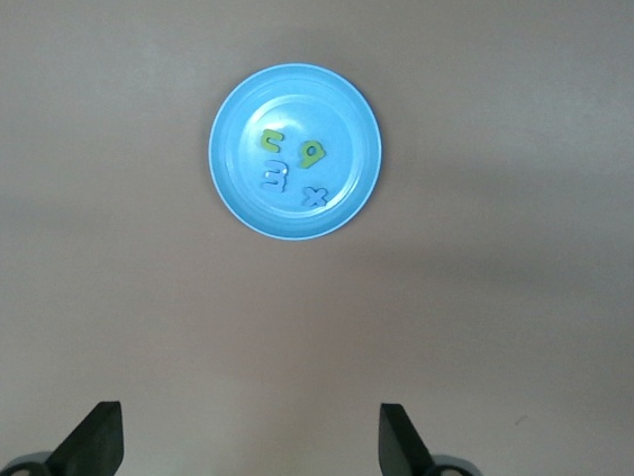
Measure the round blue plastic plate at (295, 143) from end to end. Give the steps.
Physical span ≈ 19.7 cm
Edges: (295, 64), (295, 239)
Span in the image = 239 − 64 = 175 px
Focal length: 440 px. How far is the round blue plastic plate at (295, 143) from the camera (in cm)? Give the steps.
Depth = focal length × physical span / span in the image = 440 × 19.7 / 175 = 49.5 cm
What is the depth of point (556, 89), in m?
0.477
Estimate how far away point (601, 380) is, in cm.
57.6
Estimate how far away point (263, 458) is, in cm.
66.8
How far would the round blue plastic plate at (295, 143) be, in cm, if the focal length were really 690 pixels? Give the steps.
Depth = focal length × physical span / span in the image = 690 × 19.7 / 175 = 77.7 cm
